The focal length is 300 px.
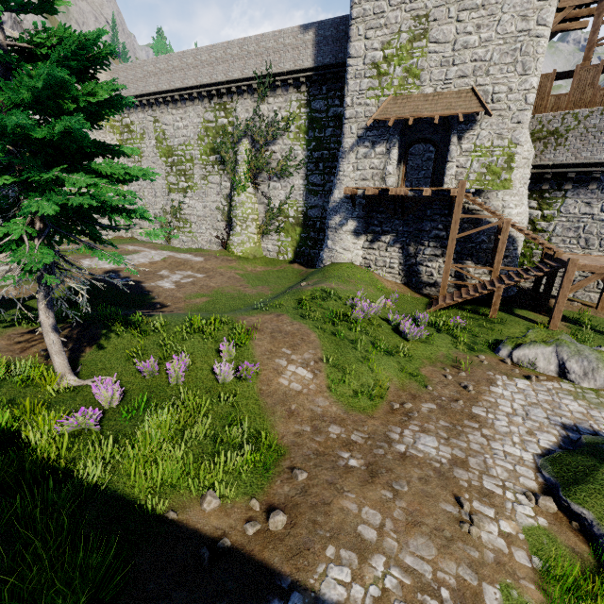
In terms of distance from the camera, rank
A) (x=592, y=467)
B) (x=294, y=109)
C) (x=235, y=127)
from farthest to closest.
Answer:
(x=235, y=127), (x=294, y=109), (x=592, y=467)

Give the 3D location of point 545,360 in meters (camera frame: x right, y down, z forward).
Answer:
(8.67, 2.10, 10.77)

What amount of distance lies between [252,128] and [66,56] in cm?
2020

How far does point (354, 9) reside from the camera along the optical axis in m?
17.0

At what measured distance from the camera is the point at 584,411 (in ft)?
28.7

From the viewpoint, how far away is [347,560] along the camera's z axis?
4.41 m

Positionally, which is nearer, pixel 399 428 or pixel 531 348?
pixel 399 428

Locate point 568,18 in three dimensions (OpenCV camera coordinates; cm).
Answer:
(1476, -1570, 1672)

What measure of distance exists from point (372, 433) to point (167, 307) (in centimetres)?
1210

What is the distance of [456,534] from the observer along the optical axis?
5012mm

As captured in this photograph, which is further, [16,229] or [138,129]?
[138,129]

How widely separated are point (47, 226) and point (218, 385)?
544 cm

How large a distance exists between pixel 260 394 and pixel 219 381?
121 cm

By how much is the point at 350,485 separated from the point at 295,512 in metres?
1.20

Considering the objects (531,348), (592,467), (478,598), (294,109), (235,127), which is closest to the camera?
(478,598)

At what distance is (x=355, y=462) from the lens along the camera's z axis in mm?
6367

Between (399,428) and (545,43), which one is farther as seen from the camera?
(545,43)

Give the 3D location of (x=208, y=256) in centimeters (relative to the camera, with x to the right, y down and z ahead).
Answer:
(-785, -382, 2523)

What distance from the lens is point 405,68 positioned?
16703 mm

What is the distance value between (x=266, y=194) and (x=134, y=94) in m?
16.1

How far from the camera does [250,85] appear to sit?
2336cm

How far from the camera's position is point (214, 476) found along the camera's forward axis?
548 cm

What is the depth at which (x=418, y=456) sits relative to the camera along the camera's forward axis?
6.68m
